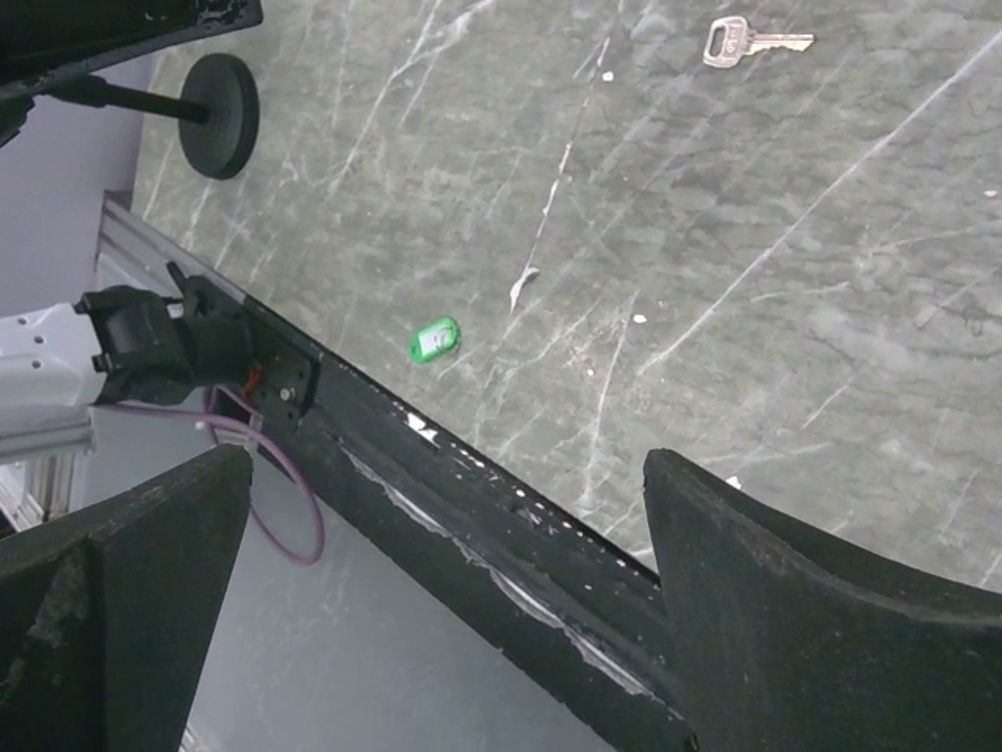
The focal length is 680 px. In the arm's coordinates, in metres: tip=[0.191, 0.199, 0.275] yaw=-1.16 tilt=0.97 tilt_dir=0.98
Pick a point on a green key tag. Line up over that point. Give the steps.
Green key tag: at (436, 340)
Going straight down, the gripper lands at: (773, 369)
Gap right in the image: about -0.229 m
Gap up in the image: about 0.008 m
Image right, in the arm's axes = (cos(yaw), sin(yaw)) = (cos(-1.16), sin(-1.16)) = (0.399, -0.917)
Image up, in the arm's axes = (-sin(yaw), cos(yaw)) = (0.917, 0.399)
Move = gap right * image right + gap up * image up = -0.229 * (0.399, -0.917) + 0.008 * (0.917, 0.399) = (-0.084, 0.213) m
New position = tip + move = (0.191, 0.199) + (-0.084, 0.213) = (0.107, 0.412) m
Distance to move = sqrt((-0.084)^2 + 0.213^2) = 0.229 m
Lined up before moving (within 0.02 m)? 0.229 >= 0.02, so no
